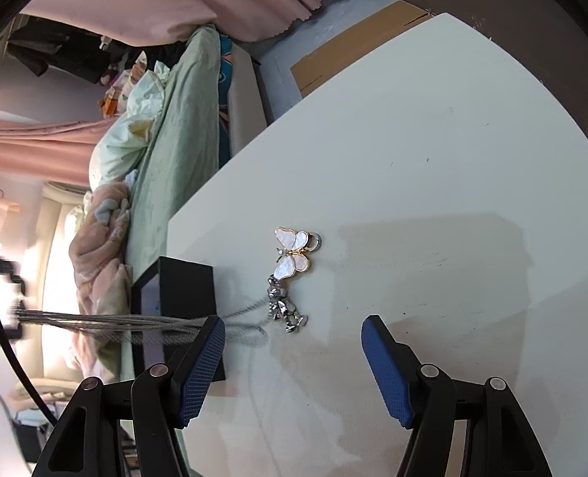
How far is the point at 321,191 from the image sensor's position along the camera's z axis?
0.575 feet

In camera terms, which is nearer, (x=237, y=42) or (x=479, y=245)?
(x=479, y=245)

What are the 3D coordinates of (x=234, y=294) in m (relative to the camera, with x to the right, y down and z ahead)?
(-0.052, 0.049, 0.214)

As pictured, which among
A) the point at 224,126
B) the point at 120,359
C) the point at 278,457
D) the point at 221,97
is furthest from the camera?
the point at 221,97

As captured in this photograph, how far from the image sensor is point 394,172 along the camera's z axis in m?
0.140

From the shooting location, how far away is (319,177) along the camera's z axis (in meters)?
0.179

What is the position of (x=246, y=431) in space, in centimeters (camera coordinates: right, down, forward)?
(-4.0, 16.2, 16.7)

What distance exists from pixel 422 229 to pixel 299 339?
10.3cm

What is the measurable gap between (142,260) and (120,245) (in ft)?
0.577

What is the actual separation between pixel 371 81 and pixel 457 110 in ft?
0.248

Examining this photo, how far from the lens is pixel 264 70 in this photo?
120.2cm

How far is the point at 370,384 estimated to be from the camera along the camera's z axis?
12.0 cm

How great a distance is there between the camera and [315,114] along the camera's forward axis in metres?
0.196

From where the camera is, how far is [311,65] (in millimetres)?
944

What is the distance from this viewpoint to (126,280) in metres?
0.431

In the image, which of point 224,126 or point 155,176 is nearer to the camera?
point 155,176

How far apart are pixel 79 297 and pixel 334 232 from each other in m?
0.791

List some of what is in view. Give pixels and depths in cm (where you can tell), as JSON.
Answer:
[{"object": "black box", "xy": [186, 290], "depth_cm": 21.0}, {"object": "white butterfly brooch", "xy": [293, 254], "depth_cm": 17.6}, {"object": "silver chain", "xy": [130, 323]}, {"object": "table", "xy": [432, 178], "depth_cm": 12.4}, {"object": "silver charm", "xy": [285, 308], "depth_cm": 16.9}]
